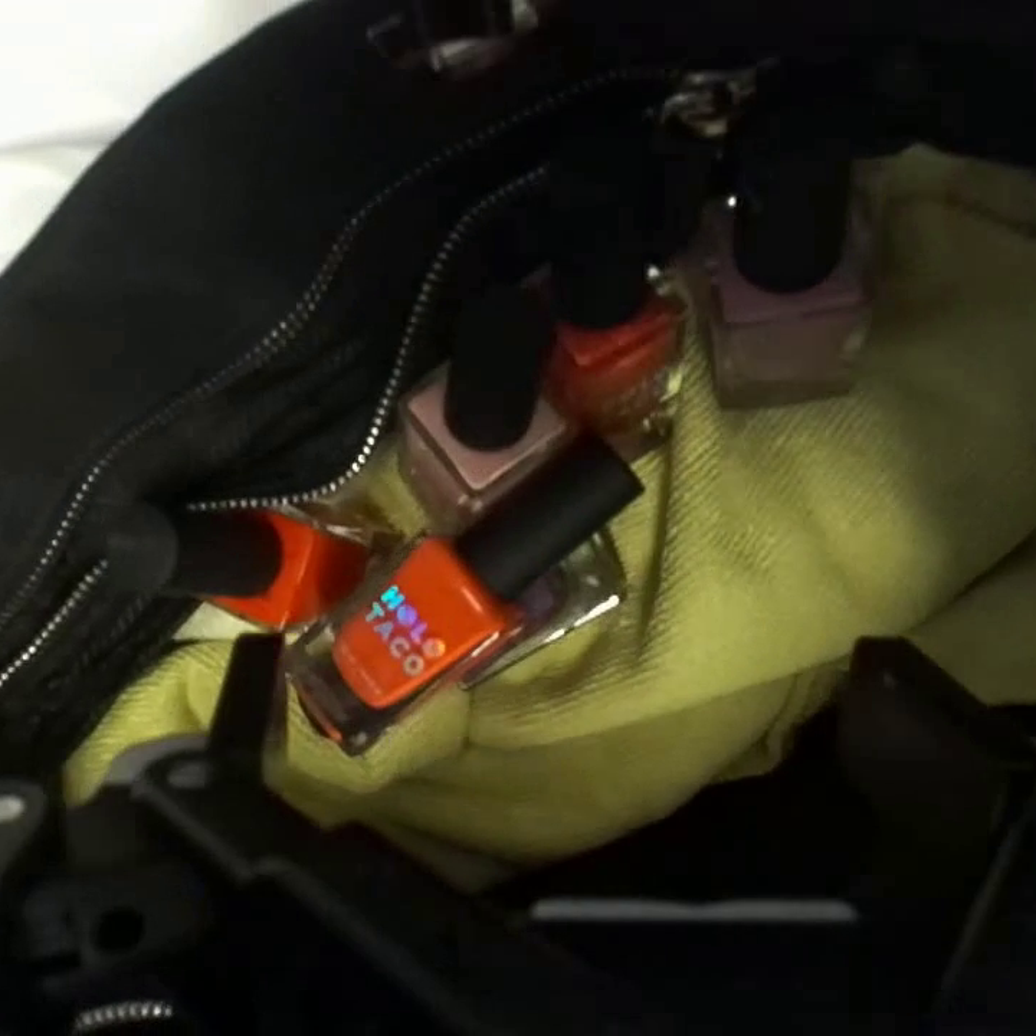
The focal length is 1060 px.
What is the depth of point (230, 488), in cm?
19.9
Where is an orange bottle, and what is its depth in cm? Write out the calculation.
Location: (432, 616)
Endpoints: (304, 707), (630, 469)
Apparent size = sqrt((630 - 304)^2 + (707 - 469)^2) = 404 px
Physical size: about 7.8 cm
Distance = focal length * physical size / apparent size = 1060 * 7.8 / 404 = 20.5 cm
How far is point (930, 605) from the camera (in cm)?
22.6
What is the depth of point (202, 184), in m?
0.16
